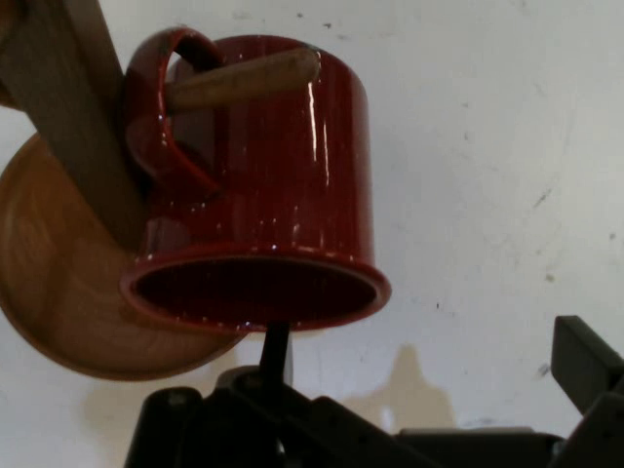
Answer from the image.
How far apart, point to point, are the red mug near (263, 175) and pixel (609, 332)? 9.4 in
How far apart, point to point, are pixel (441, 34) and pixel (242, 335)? 9.1 in
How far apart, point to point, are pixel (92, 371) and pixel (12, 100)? 6.1 in
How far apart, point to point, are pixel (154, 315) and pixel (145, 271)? 2.0 in
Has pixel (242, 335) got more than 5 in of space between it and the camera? yes
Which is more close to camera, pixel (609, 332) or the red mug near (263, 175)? the red mug near (263, 175)
